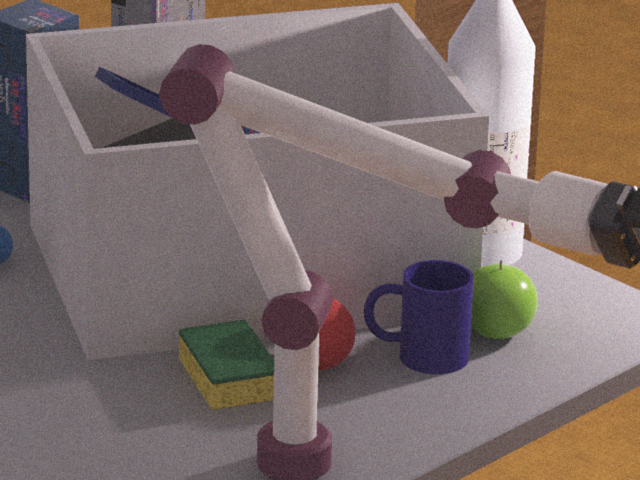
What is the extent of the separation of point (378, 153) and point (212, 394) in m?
0.324

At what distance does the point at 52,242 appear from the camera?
2921 millimetres

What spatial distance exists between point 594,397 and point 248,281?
1.162 ft

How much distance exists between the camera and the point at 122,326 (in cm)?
278.4

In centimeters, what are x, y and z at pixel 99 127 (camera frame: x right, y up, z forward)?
(-23.1, 11.8, 300.7)

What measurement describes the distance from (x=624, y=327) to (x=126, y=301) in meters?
0.503

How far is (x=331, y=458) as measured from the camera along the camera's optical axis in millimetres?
2615

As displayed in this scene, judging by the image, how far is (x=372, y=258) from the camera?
9.277ft

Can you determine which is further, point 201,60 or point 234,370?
point 234,370

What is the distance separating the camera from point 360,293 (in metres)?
2.842

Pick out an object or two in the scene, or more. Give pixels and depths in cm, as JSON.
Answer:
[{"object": "mug", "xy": [430, 316], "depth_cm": 275.3}]

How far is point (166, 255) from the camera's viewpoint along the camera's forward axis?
2763 mm

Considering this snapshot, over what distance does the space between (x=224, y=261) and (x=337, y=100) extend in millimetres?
351

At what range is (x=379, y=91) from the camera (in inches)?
121.23

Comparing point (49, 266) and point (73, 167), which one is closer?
point (73, 167)

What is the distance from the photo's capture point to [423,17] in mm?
4331

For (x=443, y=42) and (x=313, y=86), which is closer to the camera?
(x=313, y=86)

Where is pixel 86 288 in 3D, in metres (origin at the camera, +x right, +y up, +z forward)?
(-0.224, -0.047, 2.757)
